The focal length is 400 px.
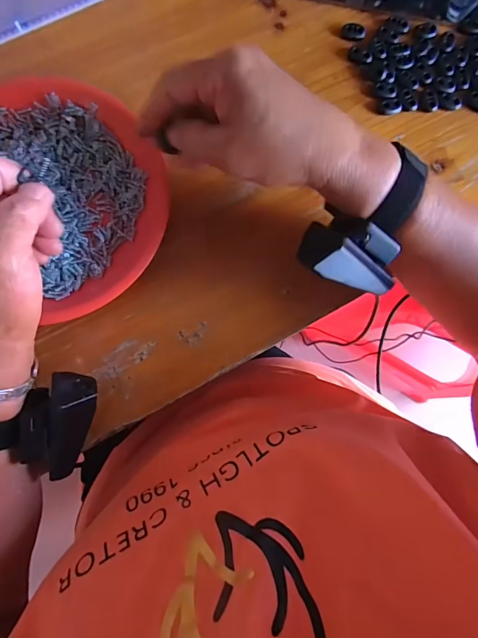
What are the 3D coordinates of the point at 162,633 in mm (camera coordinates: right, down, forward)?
(-35, 141, 186)

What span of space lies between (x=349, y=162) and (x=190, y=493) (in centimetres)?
21.3

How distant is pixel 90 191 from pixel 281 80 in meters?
0.181

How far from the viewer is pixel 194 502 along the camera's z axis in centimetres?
23.3

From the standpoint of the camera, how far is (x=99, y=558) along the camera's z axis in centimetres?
22.2

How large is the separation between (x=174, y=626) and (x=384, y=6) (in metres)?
0.494

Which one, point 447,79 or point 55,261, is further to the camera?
point 447,79

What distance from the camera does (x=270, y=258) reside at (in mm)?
338

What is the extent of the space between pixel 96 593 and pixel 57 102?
1.118 ft

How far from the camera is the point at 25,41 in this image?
329mm

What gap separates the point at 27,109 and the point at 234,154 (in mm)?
203

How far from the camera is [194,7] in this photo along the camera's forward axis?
0.349 meters

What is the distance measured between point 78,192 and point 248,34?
0.217m

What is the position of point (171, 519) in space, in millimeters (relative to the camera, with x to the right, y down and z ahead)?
(-39, 112, 228)

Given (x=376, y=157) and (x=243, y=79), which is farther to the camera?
(x=376, y=157)

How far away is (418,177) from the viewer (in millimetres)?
239

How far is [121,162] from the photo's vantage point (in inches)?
12.40

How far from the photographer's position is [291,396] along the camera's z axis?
1.028 feet

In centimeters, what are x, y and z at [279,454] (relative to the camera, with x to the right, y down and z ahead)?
(2.3, 7.8, 23.7)

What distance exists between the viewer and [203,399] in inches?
14.52

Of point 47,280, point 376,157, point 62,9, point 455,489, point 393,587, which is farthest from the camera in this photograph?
point 62,9

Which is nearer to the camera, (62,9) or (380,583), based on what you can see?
(380,583)

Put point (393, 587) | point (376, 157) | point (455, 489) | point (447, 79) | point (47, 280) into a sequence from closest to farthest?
point (393, 587)
point (455, 489)
point (376, 157)
point (47, 280)
point (447, 79)
